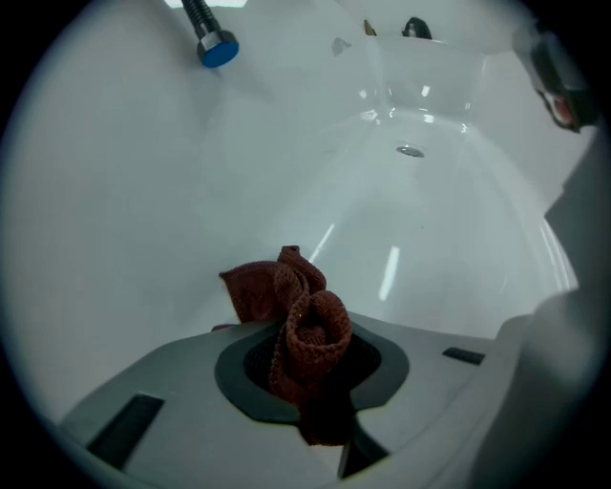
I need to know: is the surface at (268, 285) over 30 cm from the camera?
nope

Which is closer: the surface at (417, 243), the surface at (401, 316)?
the surface at (401, 316)

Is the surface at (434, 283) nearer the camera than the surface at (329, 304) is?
nope

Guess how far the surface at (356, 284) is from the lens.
13.6 cm

